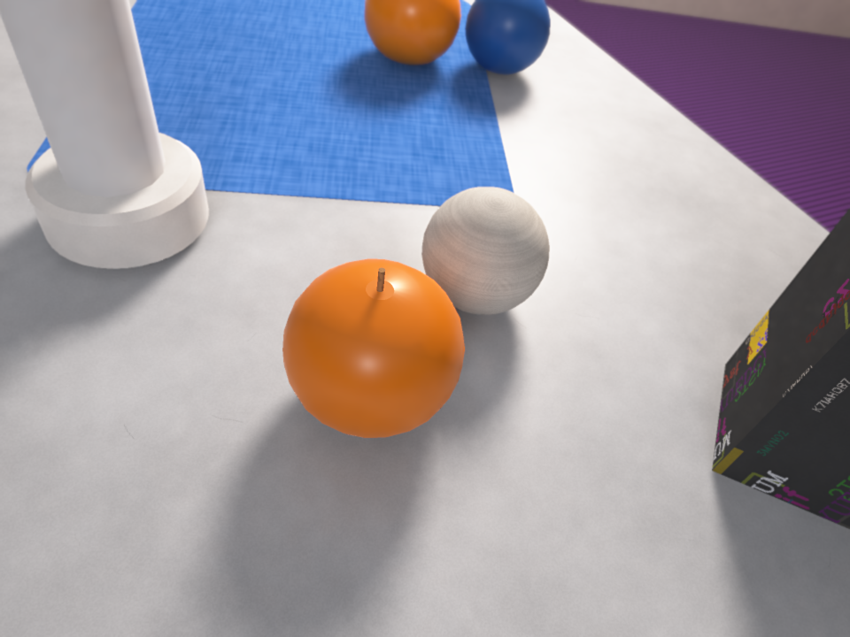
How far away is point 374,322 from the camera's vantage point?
0.220 metres

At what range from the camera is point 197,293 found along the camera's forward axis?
307 millimetres

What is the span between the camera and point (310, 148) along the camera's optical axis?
401mm

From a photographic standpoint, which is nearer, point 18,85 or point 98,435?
point 98,435

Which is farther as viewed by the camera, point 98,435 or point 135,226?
point 135,226

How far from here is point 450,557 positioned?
9.19 inches

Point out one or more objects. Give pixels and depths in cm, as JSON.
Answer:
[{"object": "ball", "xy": [507, 34], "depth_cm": 45.4}]

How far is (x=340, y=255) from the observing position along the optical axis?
33.7 cm

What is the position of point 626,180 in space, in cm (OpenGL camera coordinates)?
(13.8, 9.5, -42.1)

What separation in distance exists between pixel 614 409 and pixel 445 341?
0.106 metres

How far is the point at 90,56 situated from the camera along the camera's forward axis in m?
0.246

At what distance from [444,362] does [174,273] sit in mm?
164

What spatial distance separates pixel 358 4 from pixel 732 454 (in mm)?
495

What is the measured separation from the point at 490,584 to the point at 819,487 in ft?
0.470

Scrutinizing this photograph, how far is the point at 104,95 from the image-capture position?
10.21 inches

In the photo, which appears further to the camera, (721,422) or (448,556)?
(721,422)

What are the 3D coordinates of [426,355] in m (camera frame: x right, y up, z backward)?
(0.000, -0.013, -0.224)

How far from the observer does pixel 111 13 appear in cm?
24.4
